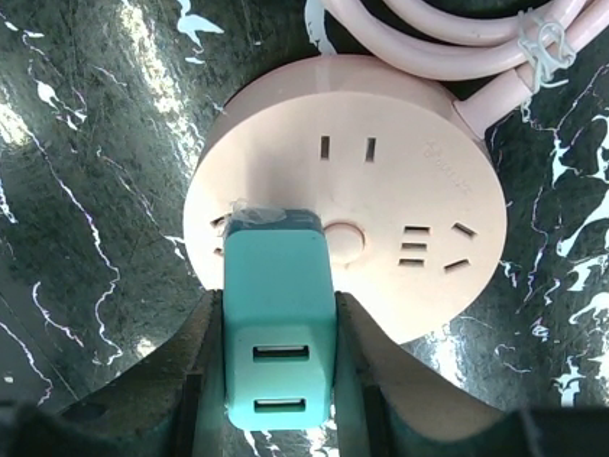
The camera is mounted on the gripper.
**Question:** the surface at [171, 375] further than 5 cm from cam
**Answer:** yes

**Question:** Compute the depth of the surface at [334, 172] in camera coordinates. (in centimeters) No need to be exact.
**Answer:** 16 cm

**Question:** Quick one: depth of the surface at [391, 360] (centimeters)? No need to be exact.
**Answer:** 10 cm

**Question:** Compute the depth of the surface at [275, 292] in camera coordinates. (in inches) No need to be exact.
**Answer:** 5 in

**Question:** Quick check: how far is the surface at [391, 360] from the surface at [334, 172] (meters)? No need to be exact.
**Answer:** 0.08 m

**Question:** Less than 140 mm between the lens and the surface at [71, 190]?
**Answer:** no

